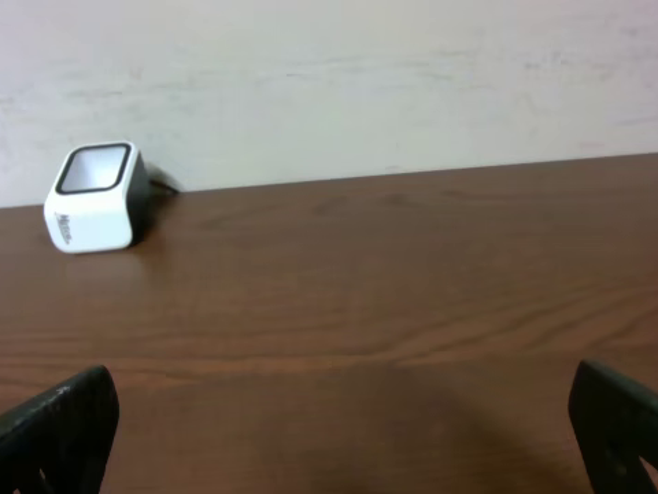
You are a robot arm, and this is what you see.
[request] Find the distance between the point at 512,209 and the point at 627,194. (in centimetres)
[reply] 13.7 cm.
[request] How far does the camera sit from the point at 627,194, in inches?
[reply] 19.3 in.
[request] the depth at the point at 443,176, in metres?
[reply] 0.573 m.
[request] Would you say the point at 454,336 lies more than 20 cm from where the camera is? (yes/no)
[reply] Yes.
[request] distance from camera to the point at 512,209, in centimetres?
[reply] 48.2 cm.
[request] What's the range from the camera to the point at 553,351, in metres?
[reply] 0.305 m.
